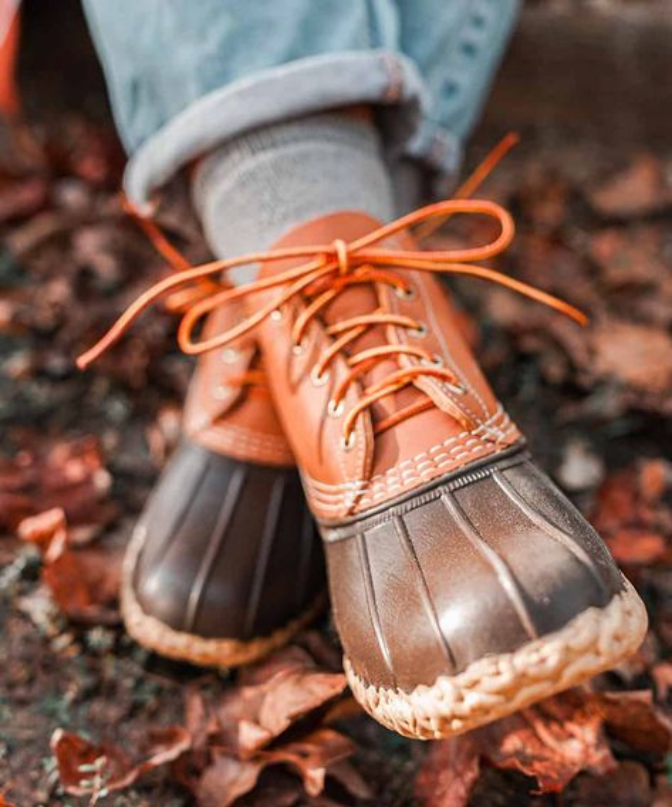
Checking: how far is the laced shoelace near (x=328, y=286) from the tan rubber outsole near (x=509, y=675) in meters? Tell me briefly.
Close to 0.194 m.
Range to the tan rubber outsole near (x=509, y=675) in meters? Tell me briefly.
The depth is 0.479 m.
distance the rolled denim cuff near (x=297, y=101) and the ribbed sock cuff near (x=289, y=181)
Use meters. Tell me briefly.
Somewhere around 0.035 m.
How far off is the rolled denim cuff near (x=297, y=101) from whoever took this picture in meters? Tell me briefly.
Estimated at 0.575 m.
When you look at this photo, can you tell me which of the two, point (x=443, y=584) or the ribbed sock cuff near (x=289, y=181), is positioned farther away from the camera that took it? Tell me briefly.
The ribbed sock cuff near (x=289, y=181) is the farther one.
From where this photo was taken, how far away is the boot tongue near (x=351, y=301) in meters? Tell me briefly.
The boot tongue near (x=351, y=301) sits about 0.578 m away.
